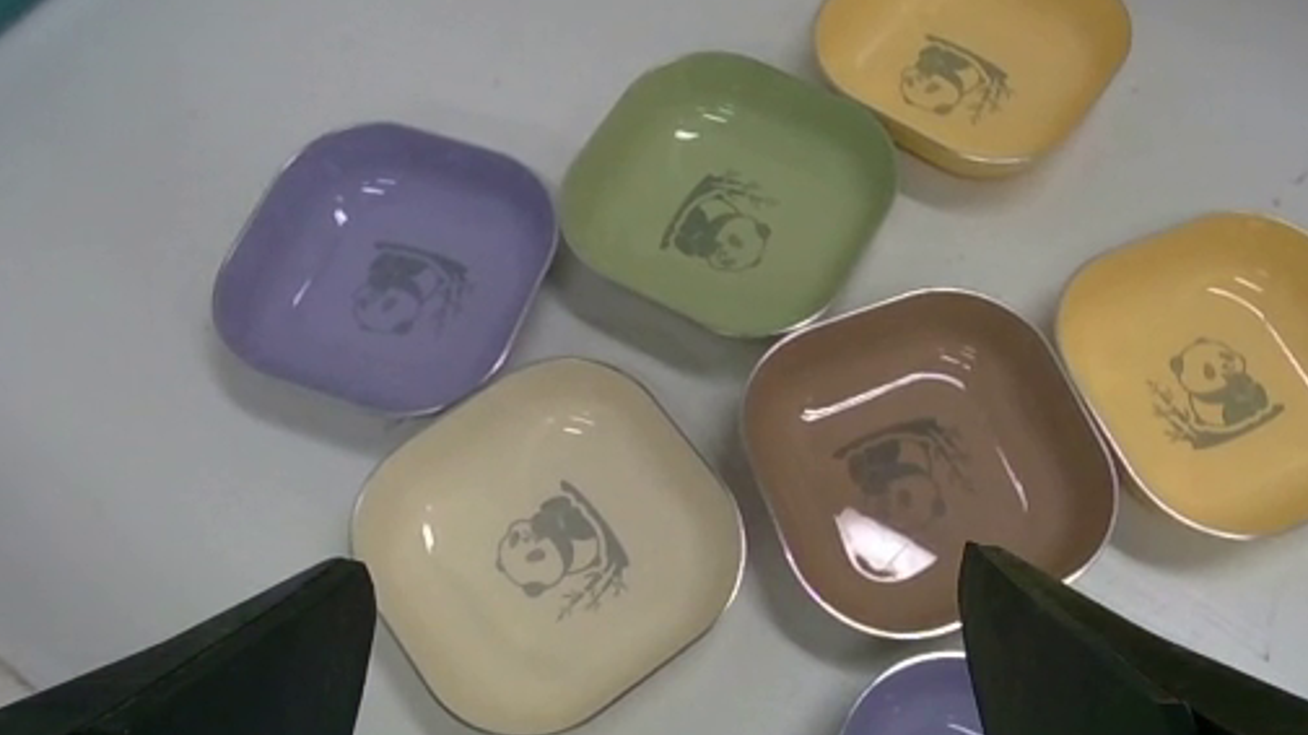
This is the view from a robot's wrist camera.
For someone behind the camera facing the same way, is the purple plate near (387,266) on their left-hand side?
yes
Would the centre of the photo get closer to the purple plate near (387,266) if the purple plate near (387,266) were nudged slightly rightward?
yes
